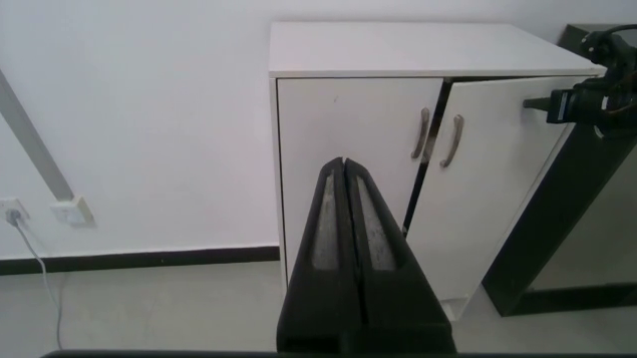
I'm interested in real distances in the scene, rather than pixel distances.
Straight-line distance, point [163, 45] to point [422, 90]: 561 millimetres.
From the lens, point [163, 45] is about 716 millimetres away.
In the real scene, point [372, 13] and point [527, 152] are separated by 428 millimetres, point to point.
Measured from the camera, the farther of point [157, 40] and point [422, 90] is point [157, 40].
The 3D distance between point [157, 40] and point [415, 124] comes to 570 millimetres.
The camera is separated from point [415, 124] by 555 millimetres.
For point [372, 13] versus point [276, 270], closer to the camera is point [372, 13].
